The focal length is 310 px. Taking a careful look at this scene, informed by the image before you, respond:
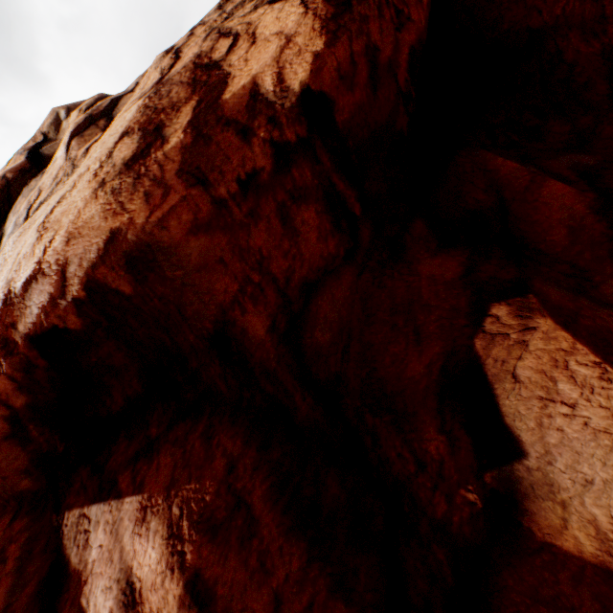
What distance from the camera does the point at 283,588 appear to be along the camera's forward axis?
2.28 metres

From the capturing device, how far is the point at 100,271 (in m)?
2.96

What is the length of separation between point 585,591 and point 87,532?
3.96 meters

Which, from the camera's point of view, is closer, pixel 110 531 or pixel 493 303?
pixel 493 303

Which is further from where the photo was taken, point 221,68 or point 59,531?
point 221,68

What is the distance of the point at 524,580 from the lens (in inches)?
84.6

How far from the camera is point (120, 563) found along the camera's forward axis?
254 centimetres

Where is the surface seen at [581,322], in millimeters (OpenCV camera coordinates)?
(2027, 116, 2256)

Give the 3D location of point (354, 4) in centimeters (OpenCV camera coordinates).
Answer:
(54, -336, 341)

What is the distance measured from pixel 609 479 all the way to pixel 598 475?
6 centimetres

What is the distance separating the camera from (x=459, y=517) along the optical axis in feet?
7.88

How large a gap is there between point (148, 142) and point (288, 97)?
1.64 metres

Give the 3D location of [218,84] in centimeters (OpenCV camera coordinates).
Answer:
(-104, -264, 365)

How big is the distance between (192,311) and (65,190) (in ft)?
8.06

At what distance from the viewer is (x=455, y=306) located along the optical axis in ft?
8.80

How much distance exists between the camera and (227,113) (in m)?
3.28

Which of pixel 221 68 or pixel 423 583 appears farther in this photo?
pixel 221 68

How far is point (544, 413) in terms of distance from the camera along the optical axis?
226cm

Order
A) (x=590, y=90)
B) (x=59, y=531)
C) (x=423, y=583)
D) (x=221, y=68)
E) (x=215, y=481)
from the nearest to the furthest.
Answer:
(x=423, y=583)
(x=215, y=481)
(x=59, y=531)
(x=221, y=68)
(x=590, y=90)

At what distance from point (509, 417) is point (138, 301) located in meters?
3.48

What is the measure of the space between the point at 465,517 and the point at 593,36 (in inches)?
259

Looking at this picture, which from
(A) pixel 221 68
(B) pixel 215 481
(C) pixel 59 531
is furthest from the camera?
(A) pixel 221 68

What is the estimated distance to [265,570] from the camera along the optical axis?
2.33 meters
